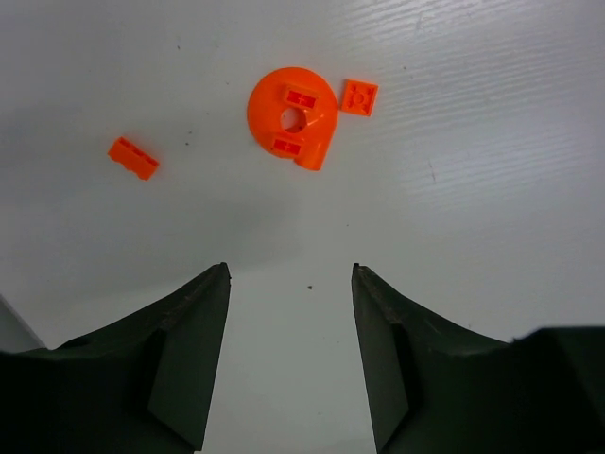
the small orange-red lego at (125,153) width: 1.3 centimetres
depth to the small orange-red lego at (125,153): 19.3 centimetres
